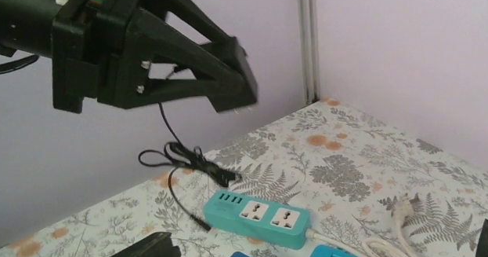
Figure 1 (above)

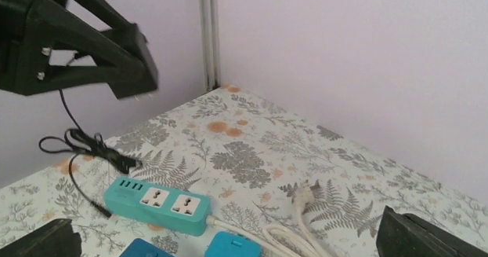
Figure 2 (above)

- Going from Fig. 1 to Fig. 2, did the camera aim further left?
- no
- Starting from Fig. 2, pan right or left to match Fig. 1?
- left
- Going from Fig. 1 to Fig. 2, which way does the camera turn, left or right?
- right
